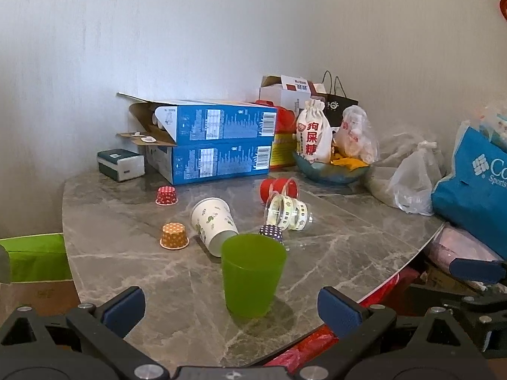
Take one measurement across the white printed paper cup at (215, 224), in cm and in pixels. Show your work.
Physical size ≈ 6.2 cm
Opposite edges: (198, 236), (231, 214)
Size in pixels = √((231 - 198)² + (236 - 214)²) = 40 px
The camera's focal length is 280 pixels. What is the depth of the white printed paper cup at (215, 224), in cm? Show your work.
Distance from the camera = focal length · physical size / size in pixels = 280 · 6.2 / 40 = 43.4 cm
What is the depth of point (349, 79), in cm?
105.1
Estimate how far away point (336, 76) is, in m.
1.097
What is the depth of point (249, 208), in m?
0.618
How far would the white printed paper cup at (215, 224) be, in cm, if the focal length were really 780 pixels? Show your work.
Distance from the camera = focal length · physical size / size in pixels = 780 · 6.2 / 40 = 120.9 cm
